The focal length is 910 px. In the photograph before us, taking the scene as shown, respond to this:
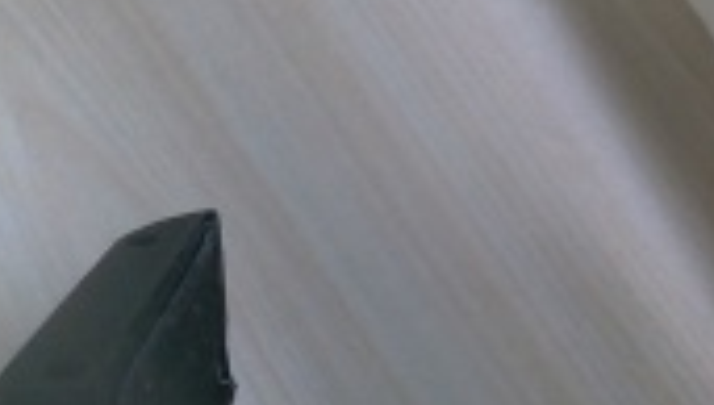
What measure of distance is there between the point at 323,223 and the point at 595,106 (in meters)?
0.061

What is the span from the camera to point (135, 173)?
0.202 m

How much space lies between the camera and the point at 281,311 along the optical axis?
0.194 metres

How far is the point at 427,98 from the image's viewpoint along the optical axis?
0.612 ft

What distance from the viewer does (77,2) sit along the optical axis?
205 mm

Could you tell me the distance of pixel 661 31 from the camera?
175mm

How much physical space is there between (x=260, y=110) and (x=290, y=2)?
0.024m

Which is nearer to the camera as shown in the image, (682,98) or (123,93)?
(682,98)

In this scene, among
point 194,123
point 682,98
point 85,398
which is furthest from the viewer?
point 194,123

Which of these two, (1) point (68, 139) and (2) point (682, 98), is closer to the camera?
(2) point (682, 98)

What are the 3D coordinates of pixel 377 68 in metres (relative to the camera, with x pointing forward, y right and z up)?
(0.189, 0.005, 0.028)

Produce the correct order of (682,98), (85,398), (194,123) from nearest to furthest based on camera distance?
(85,398)
(682,98)
(194,123)

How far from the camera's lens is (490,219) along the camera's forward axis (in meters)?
0.183

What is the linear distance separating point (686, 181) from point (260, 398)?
0.325 ft

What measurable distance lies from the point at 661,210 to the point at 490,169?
0.114 feet

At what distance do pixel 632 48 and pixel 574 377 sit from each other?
6.7 cm

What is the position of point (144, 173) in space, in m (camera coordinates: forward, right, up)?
(0.201, -0.046, 0.006)

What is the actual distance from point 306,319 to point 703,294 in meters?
0.081

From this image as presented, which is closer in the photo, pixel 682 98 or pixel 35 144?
pixel 682 98

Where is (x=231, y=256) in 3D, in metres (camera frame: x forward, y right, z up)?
(0.197, -0.027, -0.012)

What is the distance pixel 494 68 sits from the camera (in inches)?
7.21

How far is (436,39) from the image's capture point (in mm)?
186

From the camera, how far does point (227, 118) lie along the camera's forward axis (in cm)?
19.7
